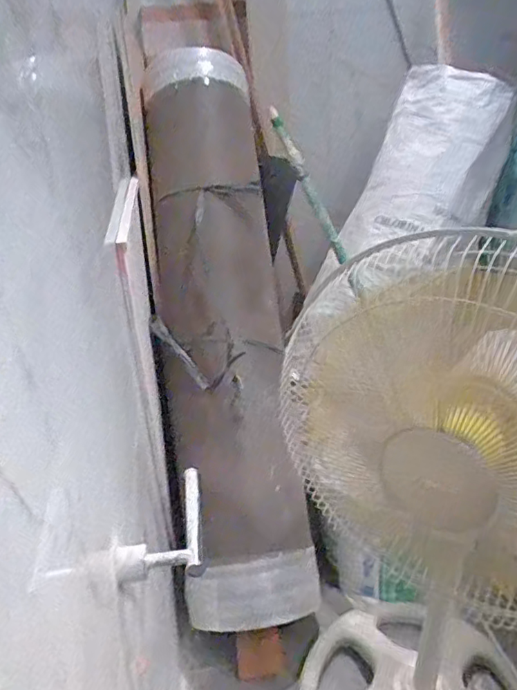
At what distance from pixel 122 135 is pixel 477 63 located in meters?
0.83

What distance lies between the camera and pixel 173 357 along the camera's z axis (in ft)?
3.64

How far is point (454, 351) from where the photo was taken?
1.862ft

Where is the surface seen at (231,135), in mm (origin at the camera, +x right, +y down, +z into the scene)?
(-63, -497, 1301)

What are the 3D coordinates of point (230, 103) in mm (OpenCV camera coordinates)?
(-63, -541, 1224)

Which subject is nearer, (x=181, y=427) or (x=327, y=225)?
(x=181, y=427)

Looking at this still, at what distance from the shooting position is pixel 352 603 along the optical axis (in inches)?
46.92

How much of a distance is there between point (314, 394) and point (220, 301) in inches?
20.26

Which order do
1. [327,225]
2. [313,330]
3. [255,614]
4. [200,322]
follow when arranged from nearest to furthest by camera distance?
[313,330]
[255,614]
[200,322]
[327,225]

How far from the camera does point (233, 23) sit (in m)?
1.29

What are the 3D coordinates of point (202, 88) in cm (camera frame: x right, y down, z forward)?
(-12.7, -58.5, 124.9)

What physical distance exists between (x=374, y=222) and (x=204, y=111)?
493 millimetres

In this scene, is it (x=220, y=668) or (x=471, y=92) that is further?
(x=471, y=92)

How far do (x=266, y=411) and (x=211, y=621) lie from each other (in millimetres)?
393

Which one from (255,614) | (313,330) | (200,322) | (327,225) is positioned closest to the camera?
(313,330)

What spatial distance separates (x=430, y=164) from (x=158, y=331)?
771 millimetres

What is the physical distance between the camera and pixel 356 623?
1089 millimetres

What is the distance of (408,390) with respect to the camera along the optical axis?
0.58m

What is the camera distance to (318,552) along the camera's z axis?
1192mm

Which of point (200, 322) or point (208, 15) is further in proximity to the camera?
point (208, 15)

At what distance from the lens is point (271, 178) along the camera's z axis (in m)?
1.33

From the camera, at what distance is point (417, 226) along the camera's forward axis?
1334mm

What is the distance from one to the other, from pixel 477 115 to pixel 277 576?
1.10 metres
